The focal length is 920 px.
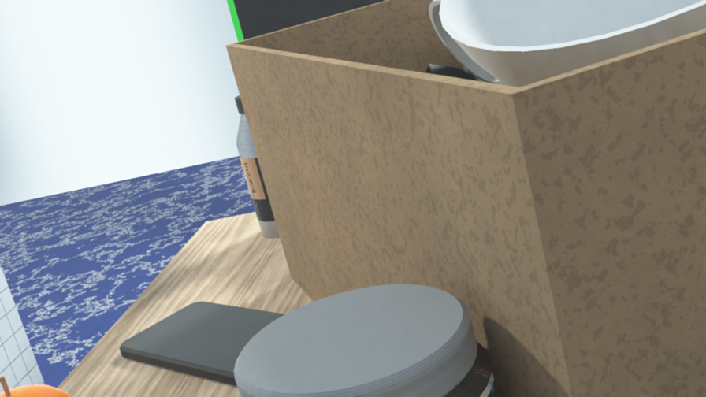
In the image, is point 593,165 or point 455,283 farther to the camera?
point 455,283

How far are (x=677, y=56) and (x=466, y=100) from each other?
0.196 feet

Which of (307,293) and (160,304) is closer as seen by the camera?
(307,293)

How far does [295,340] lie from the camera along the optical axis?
308 mm

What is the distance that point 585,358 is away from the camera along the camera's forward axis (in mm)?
266

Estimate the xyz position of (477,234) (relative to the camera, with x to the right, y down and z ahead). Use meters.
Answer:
(0.040, 0.012, 0.297)

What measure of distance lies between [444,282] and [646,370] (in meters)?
0.09

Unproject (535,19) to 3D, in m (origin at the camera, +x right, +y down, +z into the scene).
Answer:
(0.092, -0.090, 0.466)

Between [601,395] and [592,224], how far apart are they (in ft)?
0.17

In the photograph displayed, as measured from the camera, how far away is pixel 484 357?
0.30m

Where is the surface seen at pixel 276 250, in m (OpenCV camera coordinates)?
(-0.061, 0.041, 0.730)

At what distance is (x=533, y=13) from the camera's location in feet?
1.53

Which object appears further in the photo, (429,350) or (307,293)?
(307,293)

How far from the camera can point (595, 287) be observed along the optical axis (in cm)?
26.2

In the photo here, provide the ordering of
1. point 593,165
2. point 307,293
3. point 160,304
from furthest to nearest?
point 160,304, point 307,293, point 593,165

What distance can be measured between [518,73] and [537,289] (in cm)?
12.9

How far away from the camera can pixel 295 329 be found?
317 mm

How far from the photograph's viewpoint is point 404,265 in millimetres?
384

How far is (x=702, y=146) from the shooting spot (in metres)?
0.27

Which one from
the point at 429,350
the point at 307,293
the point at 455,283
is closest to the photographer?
the point at 429,350

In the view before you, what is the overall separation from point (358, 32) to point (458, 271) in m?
0.34

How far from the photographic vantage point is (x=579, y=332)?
10.38 inches

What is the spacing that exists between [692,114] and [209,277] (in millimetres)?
496
